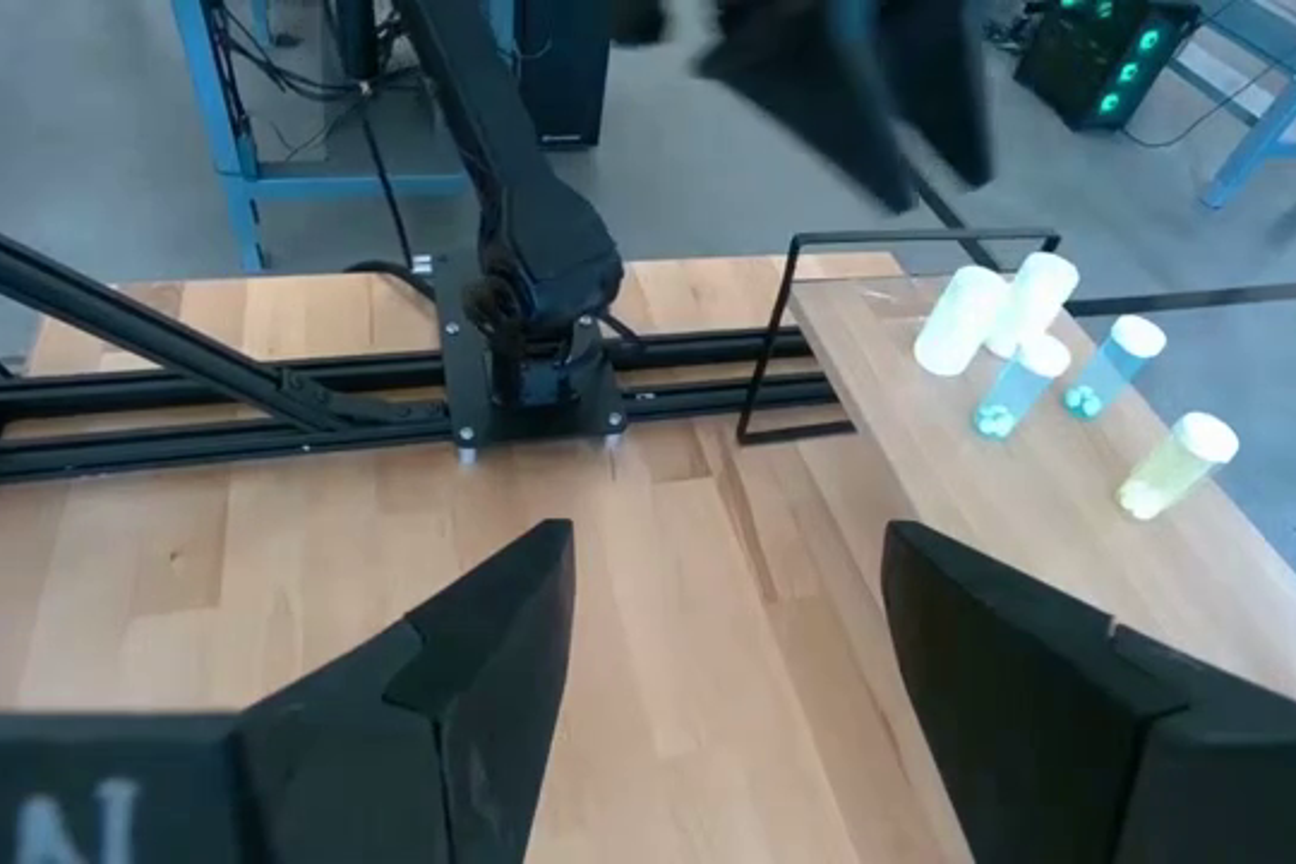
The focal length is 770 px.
which one is more distant the bottle near [973, 301] or the white cap near [1203, 433] Answer: The bottle.
The bottle near [973, 301] width in cm? Round it. Say it as you would aloud. Answer: Four centimetres.
What would a ruler say the bottle near [973, 301] is, lengthwise in cm? Round it. Say it as you would aloud. Answer: Seven centimetres.
